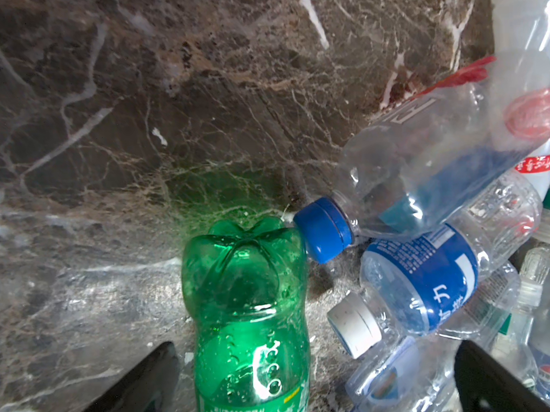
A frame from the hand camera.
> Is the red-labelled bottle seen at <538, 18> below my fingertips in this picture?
no
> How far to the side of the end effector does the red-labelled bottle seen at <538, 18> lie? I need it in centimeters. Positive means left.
-14.5
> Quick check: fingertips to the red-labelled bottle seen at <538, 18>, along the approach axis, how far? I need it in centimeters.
14.9
